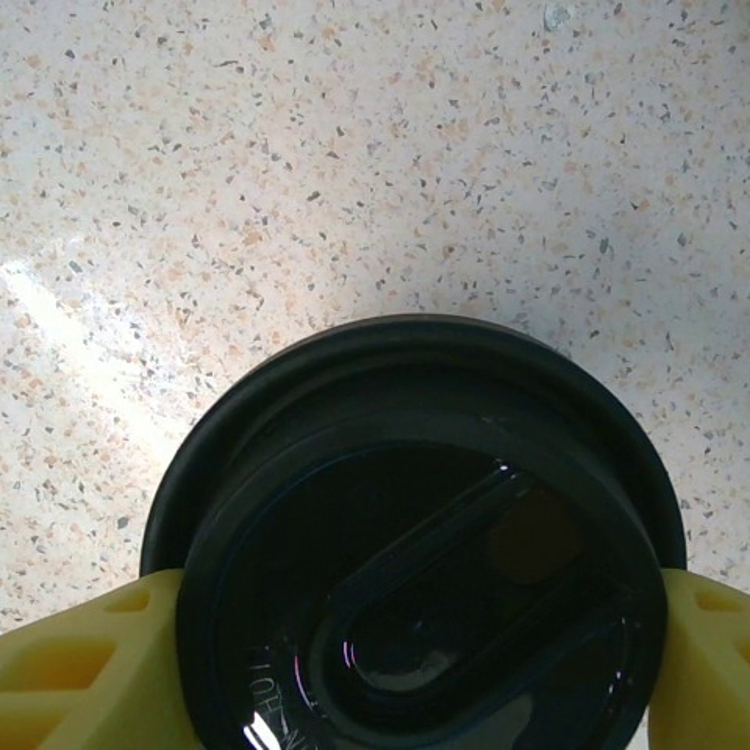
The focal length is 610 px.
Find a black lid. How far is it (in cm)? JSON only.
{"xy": [424, 527], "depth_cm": 8.3}
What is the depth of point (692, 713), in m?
0.077
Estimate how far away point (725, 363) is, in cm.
21.1
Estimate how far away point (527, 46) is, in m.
0.192
